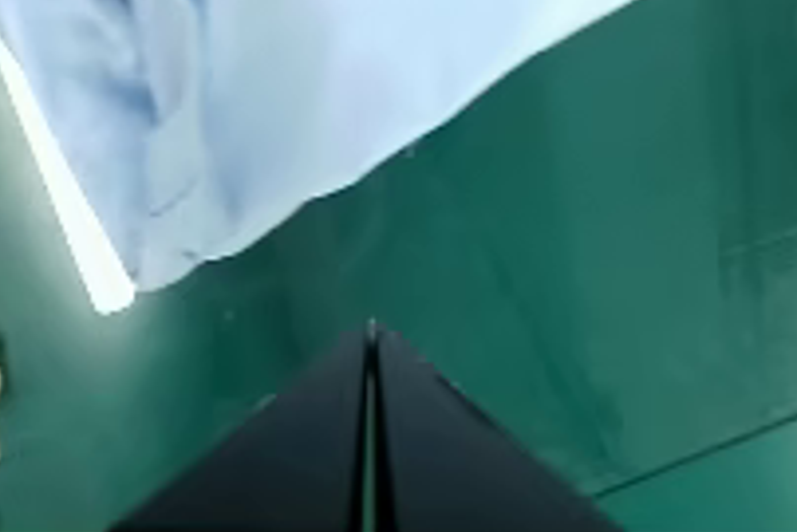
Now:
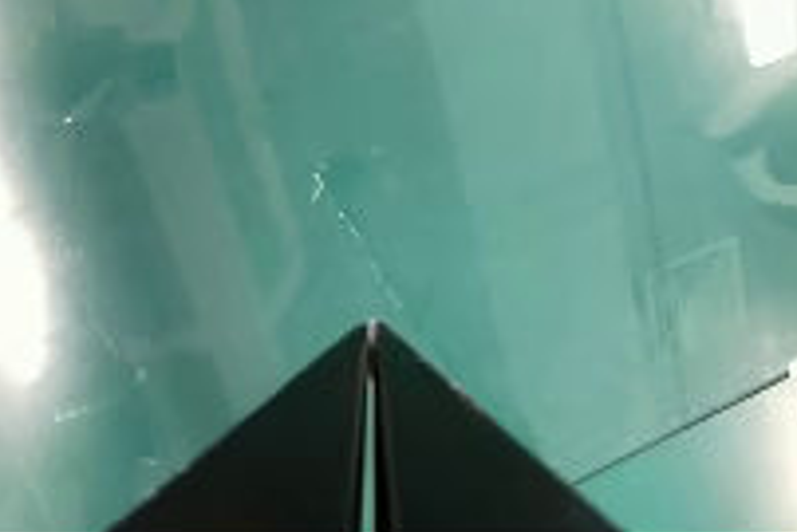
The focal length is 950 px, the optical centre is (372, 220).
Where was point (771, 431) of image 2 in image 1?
out of view
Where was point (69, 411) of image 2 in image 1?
[156, 349]
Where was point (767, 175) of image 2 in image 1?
out of view
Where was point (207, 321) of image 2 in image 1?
[296, 268]
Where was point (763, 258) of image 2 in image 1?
out of view
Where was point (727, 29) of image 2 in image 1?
out of view
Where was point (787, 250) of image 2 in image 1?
out of view
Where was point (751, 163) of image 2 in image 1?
out of view
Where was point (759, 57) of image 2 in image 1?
out of view
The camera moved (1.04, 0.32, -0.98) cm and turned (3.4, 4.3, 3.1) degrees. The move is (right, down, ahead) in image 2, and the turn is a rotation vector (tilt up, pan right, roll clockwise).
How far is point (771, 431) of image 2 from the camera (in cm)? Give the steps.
In image 1: out of view, so can't triangulate
Depth ≈ 53.4 cm
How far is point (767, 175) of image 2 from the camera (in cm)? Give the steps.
In image 1: out of view, so can't triangulate
Depth ≈ 49.0 cm
